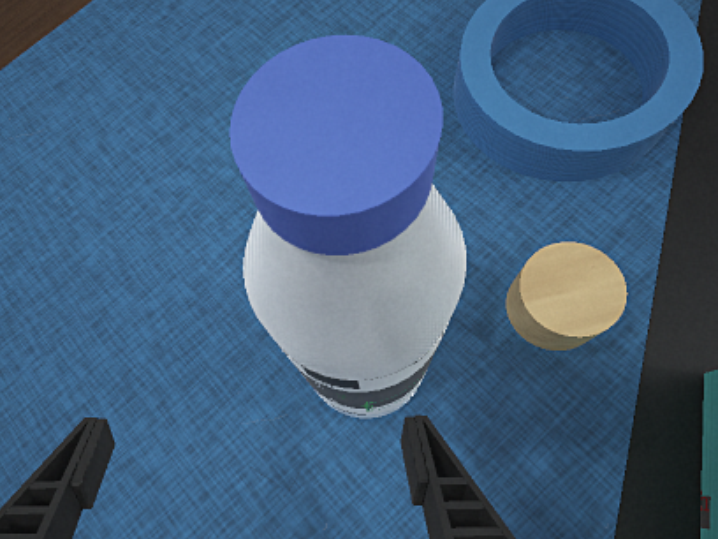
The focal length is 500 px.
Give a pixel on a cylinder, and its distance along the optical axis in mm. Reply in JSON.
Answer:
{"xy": [565, 296], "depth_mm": 204}

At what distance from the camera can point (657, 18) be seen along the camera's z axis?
9.91 inches

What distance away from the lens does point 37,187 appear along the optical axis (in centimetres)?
26.1

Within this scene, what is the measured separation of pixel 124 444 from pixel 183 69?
20.5 centimetres

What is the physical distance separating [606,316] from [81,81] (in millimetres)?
297

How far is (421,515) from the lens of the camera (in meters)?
0.195

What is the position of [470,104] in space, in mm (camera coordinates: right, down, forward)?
(49, -74, 245)

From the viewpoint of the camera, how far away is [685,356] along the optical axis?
21.6 cm

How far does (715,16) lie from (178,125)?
278 millimetres

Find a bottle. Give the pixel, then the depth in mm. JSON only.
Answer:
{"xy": [347, 192], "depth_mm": 68}

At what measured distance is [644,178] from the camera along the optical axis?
249 millimetres

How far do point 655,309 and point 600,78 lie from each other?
120mm

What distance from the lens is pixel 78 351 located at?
22.6 centimetres

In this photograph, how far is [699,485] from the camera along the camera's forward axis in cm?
19.7

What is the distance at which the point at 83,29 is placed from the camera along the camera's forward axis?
30.2 centimetres

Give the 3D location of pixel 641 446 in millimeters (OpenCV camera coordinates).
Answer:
(110, 71, 203)
